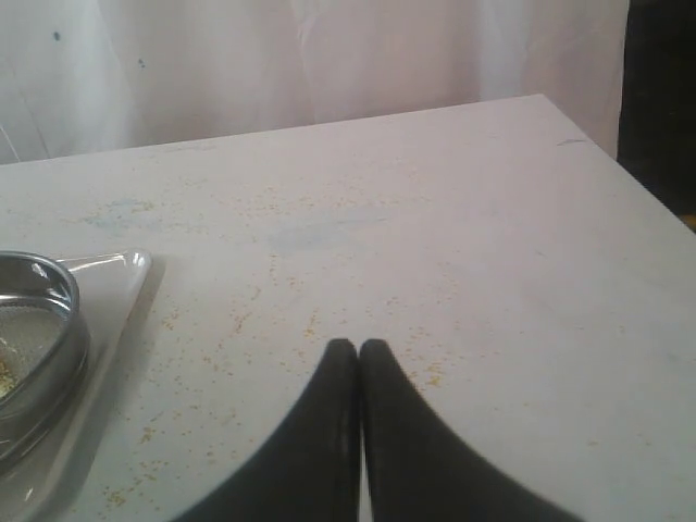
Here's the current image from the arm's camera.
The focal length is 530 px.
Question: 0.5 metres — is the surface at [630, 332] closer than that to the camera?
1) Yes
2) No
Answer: 1) Yes

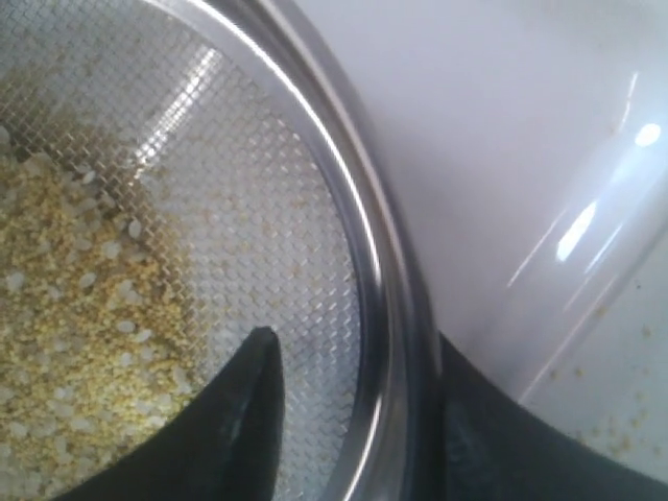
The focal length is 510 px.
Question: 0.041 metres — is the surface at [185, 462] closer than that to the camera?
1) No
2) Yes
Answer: 1) No

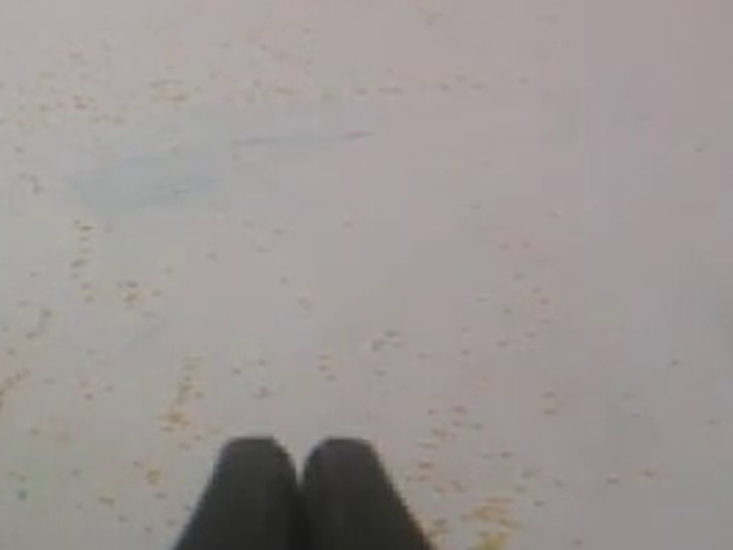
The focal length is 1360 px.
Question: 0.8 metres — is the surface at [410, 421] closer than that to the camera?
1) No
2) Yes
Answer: 2) Yes

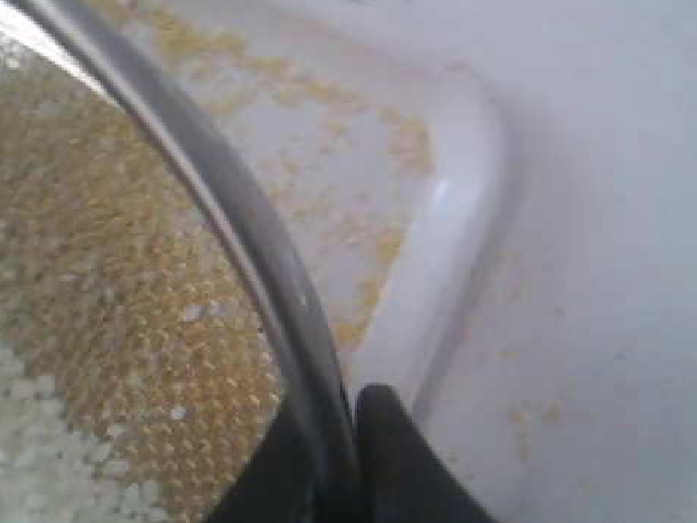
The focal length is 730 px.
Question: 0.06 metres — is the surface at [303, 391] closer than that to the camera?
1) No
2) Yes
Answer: 1) No

